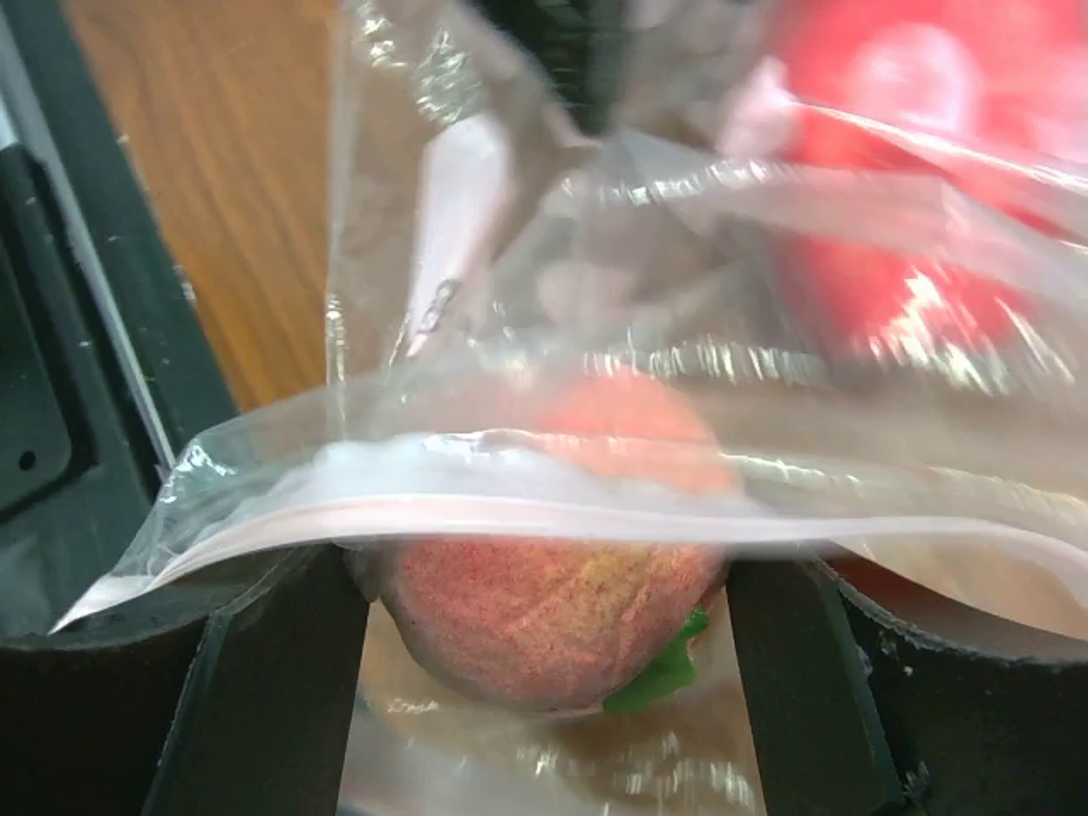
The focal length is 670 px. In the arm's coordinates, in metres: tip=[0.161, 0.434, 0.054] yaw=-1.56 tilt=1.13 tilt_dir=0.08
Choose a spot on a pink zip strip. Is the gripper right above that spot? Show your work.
Pink zip strip: at (512, 507)
Where the gripper would land: (576, 518)
Offset right in the image ≈ 0.000 m
Offset up in the image ≈ -0.006 m
Image right, in the arm's axes = (cos(yaw), sin(yaw)) = (cos(-1.56), sin(-1.56)) = (0.011, -1.000)
Image up, in the arm's axes = (-sin(yaw), cos(yaw)) = (1.000, 0.011)
Move = offset right × image right + offset up × image up = 0.000 × (0.011, -1.000) + (-0.006) × (1.000, 0.011) = (-0.006, 0.000) m
Goal = tip + move = (0.161, 0.434) + (-0.006, 0.000) = (0.155, 0.434) m
Length of the move = √((-0.006)² + 0.000²) = 0.006 m
Lined up (within 0.02 m)? 0.006 < 0.02, so yes
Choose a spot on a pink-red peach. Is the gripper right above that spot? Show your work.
Pink-red peach: at (544, 602)
Where the gripper would land: (576, 518)
Offset right in the image ≈ 0.005 m (measured in the arm's xy plane; from this camera angle, the point appears left of the landing spot)
Offset up in the image ≈ -0.021 m
Image right, in the arm's axes = (cos(yaw), sin(yaw)) = (cos(-1.56), sin(-1.56)) = (0.011, -1.000)
Image up, in the arm's axes = (-sin(yaw), cos(yaw)) = (1.000, 0.011)
Move = offset right × image right + offset up × image up = 0.005 × (0.011, -1.000) + (-0.021) × (1.000, 0.011) = (-0.021, -0.005) m
Goal = tip + move = (0.161, 0.434) + (-0.021, -0.005) = (0.140, 0.429) m
Length of the move = √((-0.021)² + (-0.005)²) = 0.022 m
Lined up (within 0.02 m)? 0.022 ≥ 0.02, so no
